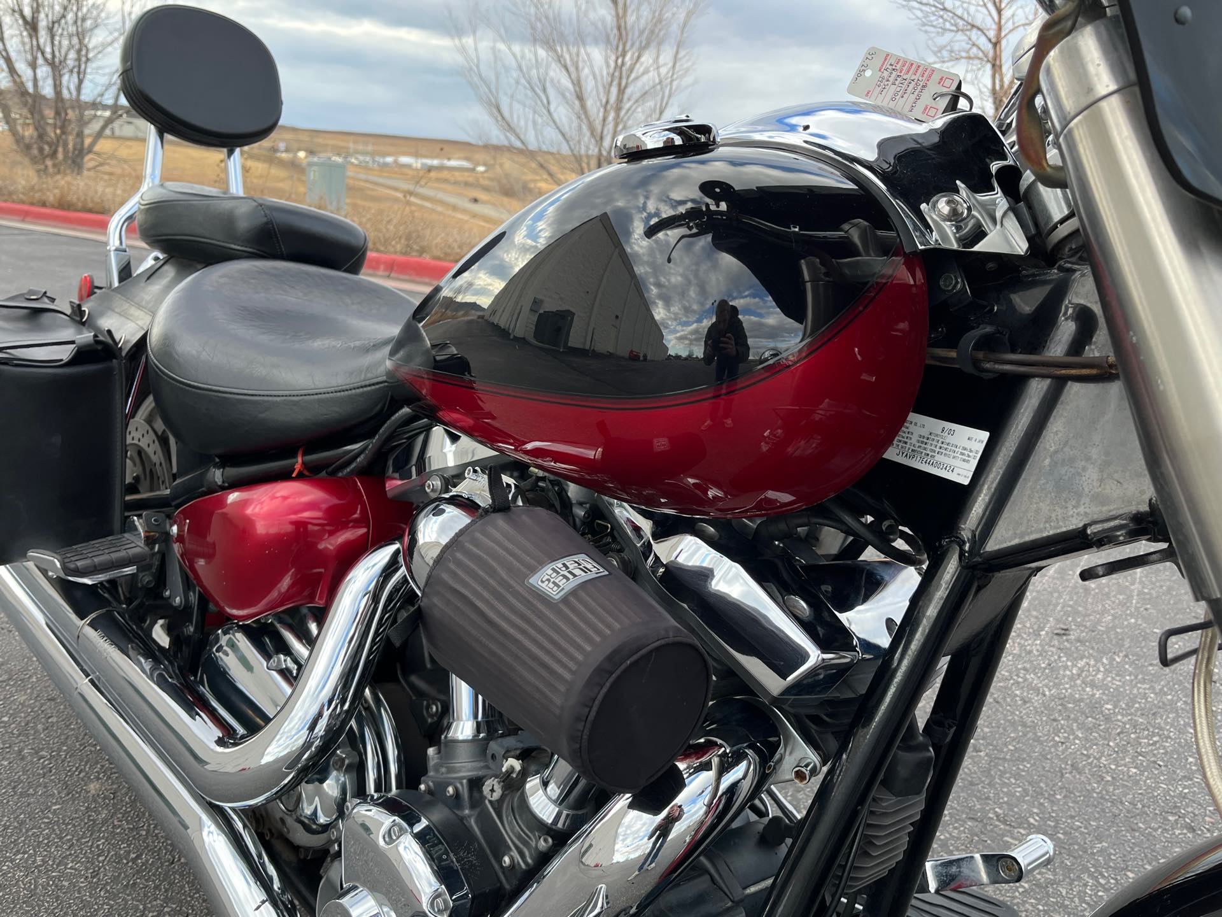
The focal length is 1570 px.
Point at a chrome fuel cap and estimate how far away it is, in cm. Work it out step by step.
Pixel: (665, 138)
Edges: (611, 148), (716, 130)
Span in pixels = √((716 − 611)² + (148 − 130)²) = 107 px
Real span ≈ 9.6 cm
Distance = focal length × real span ÷ span in pixels = 1570 × 9.6 ÷ 107 = 140.9 cm
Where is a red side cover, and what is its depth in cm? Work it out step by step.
Pixel: (284, 539)
Edges: (183, 564), (411, 507)
Span in pixels = √((411 − 183)² + (564 − 507)²) = 235 px
Real span ≈ 26.9 cm
Distance = focal length × real span ÷ span in pixels = 1570 × 26.9 ÷ 235 = 179.7 cm
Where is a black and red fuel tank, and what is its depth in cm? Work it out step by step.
Pixel: (683, 333)
Edges: (394, 351), (925, 318)
Span in pixels = √((925 − 394)² + (351 − 318)²) = 532 px
Real span ≈ 45.9 cm
Distance = focal length × real span ÷ span in pixels = 1570 × 45.9 ÷ 532 = 135.5 cm
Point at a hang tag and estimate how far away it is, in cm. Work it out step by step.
Pixel: (903, 85)
Edges: (855, 72), (953, 97)
Span in pixels = √((953 − 855)² + (97 − 72)²) = 101 px
Real span ≈ 9.1 cm
Distance = focal length × real span ÷ span in pixels = 1570 × 9.1 ÷ 101 = 141.5 cm
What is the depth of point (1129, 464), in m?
1.228
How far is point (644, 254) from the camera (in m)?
1.353
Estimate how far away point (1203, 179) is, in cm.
97.8
